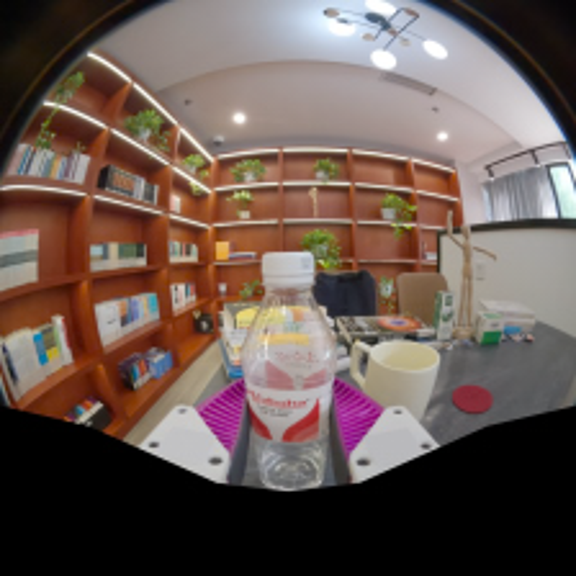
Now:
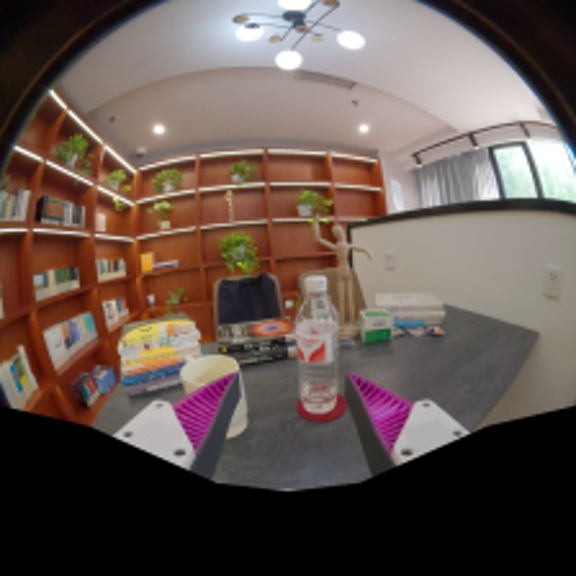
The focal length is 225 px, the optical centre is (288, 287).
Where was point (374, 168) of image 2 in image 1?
[451, 178]
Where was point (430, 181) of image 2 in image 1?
[501, 195]
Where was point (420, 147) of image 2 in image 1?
[491, 160]
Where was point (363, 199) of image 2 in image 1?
[442, 208]
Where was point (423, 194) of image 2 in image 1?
[495, 207]
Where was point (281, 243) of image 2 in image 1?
[363, 245]
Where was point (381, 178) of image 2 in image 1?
[459, 189]
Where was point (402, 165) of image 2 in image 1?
[476, 177]
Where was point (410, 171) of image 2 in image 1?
[483, 183]
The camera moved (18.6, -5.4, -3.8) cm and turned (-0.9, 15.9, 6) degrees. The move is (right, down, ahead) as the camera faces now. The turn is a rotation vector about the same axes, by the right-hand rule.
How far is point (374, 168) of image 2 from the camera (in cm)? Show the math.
In image 1: (451, 178)
Lens distortion: too large to triangulate
Depth by eye ≈ 266.4 cm
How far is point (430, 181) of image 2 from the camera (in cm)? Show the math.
In image 1: (501, 195)
Lens distortion: too large to triangulate
Depth by eye ≈ 239.4 cm
